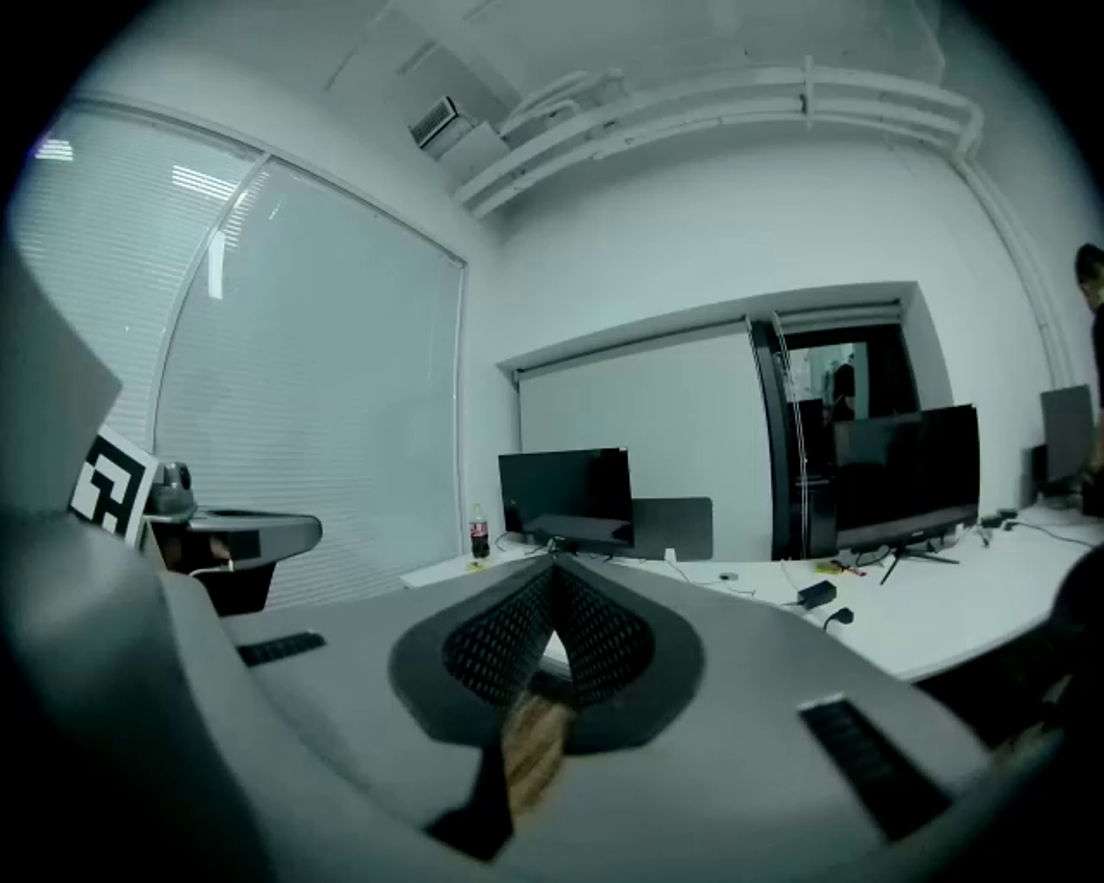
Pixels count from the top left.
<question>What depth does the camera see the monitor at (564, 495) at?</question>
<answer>1.035 m.</answer>
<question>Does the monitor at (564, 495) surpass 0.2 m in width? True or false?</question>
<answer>True.</answer>
